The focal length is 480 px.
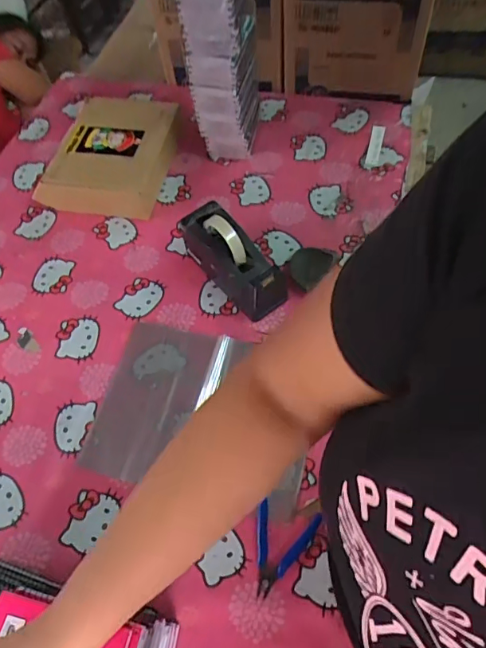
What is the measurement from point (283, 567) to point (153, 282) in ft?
1.629

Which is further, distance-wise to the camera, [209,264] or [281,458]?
[209,264]

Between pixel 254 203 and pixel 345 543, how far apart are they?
2.443 feet

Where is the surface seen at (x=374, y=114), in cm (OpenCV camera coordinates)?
(27.4, -44.0, 101.0)

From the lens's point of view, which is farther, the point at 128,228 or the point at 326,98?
the point at 326,98

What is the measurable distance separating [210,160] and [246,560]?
73.6cm

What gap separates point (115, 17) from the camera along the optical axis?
7.054ft

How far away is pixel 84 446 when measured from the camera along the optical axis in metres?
0.691

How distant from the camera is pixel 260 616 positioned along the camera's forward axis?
582 mm

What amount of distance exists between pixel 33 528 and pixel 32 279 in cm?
43.3

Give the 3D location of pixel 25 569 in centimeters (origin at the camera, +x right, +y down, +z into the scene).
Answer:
(-28.1, 31.8, 61.7)

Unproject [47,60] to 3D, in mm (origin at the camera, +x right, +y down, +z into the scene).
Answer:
(-644, -867, 1574)

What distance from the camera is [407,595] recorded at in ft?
0.780

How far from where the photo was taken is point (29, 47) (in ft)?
4.945

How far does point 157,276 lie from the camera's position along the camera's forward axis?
0.855 meters

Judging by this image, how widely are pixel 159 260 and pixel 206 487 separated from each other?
586 millimetres

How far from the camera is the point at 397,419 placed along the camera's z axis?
0.801 ft

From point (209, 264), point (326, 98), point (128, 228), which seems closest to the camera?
point (209, 264)

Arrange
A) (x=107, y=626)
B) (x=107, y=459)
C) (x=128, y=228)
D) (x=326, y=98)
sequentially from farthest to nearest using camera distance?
(x=326, y=98) > (x=128, y=228) > (x=107, y=459) > (x=107, y=626)

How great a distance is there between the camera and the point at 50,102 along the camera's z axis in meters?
1.064

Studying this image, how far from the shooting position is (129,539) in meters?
0.343

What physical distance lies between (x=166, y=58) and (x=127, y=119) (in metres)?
0.201
